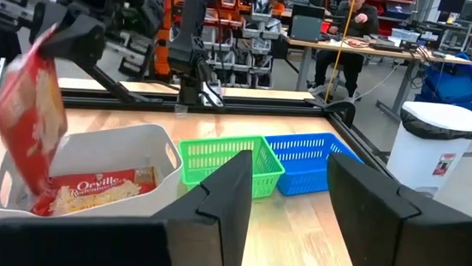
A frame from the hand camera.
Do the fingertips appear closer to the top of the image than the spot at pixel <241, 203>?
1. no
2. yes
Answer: 2
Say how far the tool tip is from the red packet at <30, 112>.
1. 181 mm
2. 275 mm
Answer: 2
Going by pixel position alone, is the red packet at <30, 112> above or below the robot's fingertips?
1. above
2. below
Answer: 1
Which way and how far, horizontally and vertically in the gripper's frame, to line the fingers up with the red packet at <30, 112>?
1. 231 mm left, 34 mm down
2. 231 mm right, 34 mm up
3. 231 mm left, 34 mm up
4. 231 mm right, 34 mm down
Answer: 1
